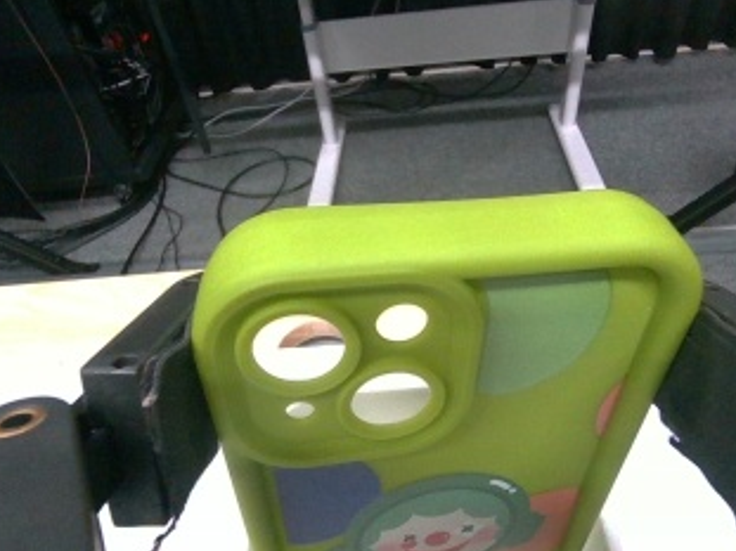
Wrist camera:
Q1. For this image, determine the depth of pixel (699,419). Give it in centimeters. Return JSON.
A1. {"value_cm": 7.8}

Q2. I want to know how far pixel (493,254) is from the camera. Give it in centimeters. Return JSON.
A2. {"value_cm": 6.7}

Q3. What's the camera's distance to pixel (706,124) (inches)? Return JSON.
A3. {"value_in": 60.6}

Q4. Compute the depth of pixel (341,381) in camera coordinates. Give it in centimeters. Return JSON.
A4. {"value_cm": 7.6}

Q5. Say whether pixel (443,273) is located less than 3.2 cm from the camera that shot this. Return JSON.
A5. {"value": false}

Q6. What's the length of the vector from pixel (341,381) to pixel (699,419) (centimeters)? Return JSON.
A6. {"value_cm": 5.6}

